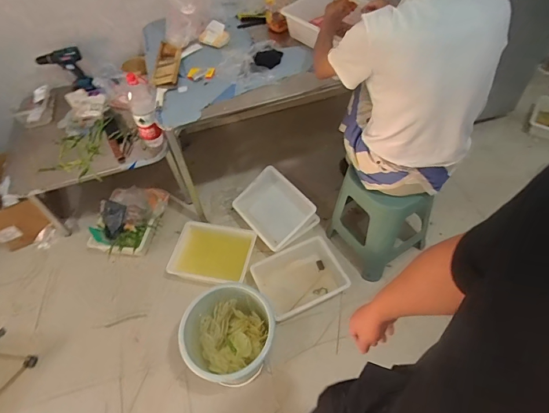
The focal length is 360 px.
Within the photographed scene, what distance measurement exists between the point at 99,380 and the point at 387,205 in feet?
4.345

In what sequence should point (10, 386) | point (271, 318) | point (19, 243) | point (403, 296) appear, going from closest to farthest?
1. point (403, 296)
2. point (271, 318)
3. point (10, 386)
4. point (19, 243)

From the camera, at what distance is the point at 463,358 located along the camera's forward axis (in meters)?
0.434

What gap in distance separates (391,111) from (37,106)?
1.441m

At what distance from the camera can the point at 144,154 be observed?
1.487m

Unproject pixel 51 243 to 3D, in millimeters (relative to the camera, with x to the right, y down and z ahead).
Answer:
(-1061, 178, 1729)

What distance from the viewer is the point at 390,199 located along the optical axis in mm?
1243

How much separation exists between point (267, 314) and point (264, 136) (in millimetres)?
1124

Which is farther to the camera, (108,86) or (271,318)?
(108,86)

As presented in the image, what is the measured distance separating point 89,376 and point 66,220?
733mm

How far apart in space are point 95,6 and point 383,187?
1318mm

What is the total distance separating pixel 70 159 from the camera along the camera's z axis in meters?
1.457

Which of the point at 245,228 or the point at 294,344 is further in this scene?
the point at 245,228

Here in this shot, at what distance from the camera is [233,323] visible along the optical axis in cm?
137.5

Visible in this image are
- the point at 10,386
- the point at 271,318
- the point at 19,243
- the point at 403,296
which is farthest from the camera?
the point at 19,243

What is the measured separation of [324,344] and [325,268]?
0.327 m

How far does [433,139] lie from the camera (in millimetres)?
992

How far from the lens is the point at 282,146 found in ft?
7.001

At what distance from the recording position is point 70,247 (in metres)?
1.689

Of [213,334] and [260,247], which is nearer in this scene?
[213,334]

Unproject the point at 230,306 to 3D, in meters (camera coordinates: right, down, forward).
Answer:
(-0.168, 0.379, 1.379)

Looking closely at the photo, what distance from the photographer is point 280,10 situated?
1334mm

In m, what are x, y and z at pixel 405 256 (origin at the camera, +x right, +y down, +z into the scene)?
(0.552, 0.211, 1.530)
